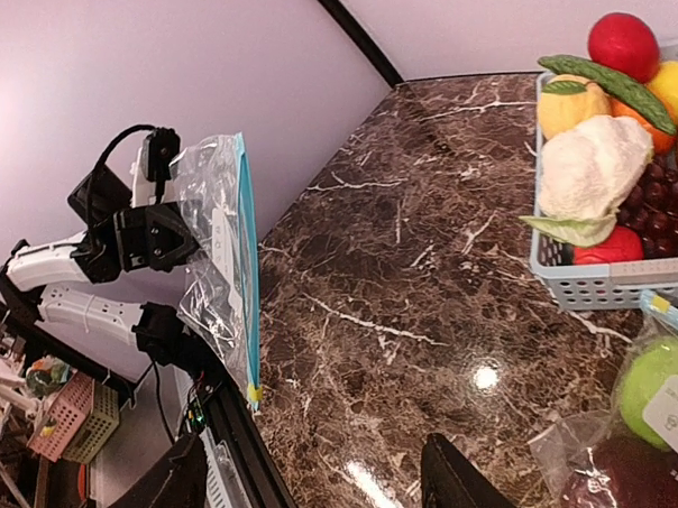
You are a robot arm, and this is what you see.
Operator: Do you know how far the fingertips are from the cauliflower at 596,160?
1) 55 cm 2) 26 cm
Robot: 2) 26 cm
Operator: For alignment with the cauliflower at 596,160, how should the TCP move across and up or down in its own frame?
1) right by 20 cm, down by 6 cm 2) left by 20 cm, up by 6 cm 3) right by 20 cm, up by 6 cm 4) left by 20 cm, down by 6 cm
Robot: 3) right by 20 cm, up by 6 cm
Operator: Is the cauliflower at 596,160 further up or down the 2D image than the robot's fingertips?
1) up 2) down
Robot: 1) up
